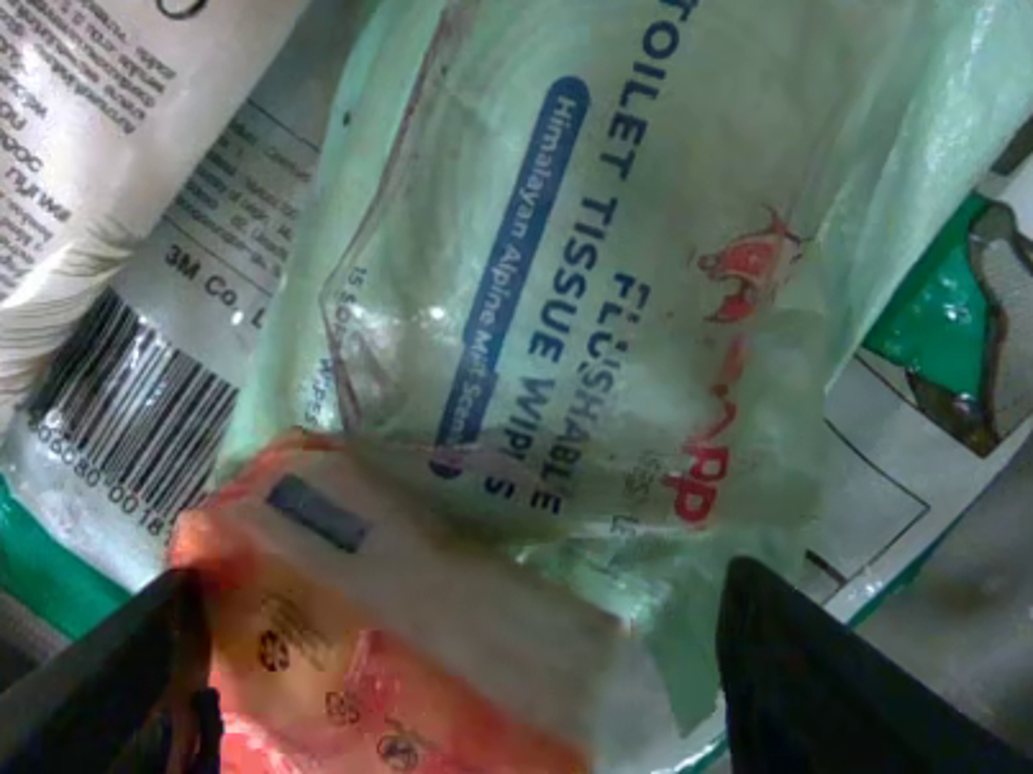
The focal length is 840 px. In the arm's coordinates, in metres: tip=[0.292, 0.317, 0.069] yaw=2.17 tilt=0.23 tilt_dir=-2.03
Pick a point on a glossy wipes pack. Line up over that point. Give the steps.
Glossy wipes pack: pixel (724, 237)
Spot straight below the gripper: (460, 607)
Gap right in the image ~ 0.028 m
Gap up in the image ~ 0.043 m
Image right, in the arm's axes = (cos(yaw), sin(yaw)) = (cos(2.17), sin(2.17)) = (-0.564, 0.826)
Image up, in the arm's axes = (-sin(yaw), cos(yaw)) = (-0.826, -0.564)
Move = gap right * image right + gap up * image up = 0.028 * (-0.564, 0.826) + 0.043 * (-0.826, -0.564) = (-0.051, -0.001) m
Goal = tip + move = (0.292, 0.317) + (-0.051, -0.001) = (0.241, 0.316) m
Length of the move = sqrt((-0.051)**2 + (-0.001)**2) = 0.051 m
Lined up to begin with (within 0.02 m)? 0.051 >= 0.02, so no
